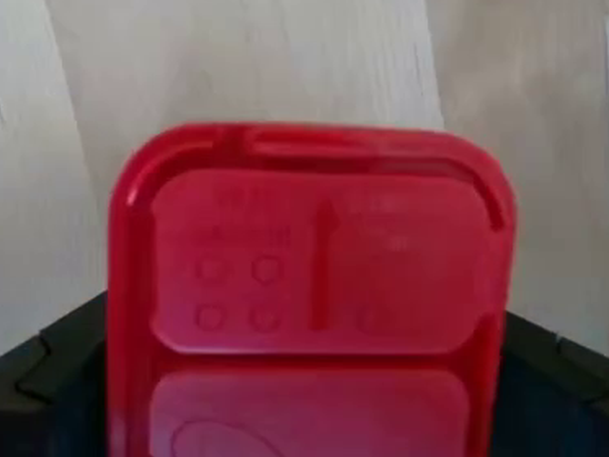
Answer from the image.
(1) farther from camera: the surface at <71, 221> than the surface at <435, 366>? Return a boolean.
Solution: True
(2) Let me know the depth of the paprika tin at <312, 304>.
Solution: 60 mm
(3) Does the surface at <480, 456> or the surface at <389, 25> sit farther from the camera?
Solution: The surface at <389, 25>
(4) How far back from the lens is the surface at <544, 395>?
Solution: 70 mm
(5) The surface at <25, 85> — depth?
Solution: 119 mm
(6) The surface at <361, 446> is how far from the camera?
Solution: 64 mm
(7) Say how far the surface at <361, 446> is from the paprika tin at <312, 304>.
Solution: 19 mm
